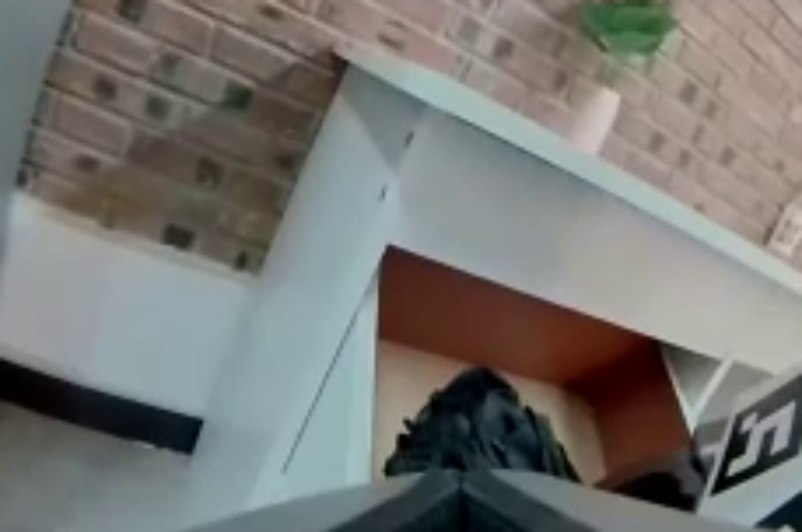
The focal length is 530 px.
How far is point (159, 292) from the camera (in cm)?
75.7
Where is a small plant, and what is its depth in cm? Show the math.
Position in the image: (632, 26)
Edges: (579, 26), (674, 26)
Span in the image = 674 - 579 = 95 px
Physical span: about 14.3 cm
Depth = focal length * physical span / span in the image = 530 * 14.3 / 95 = 79.8 cm
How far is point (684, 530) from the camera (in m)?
0.080
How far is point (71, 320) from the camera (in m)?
0.717
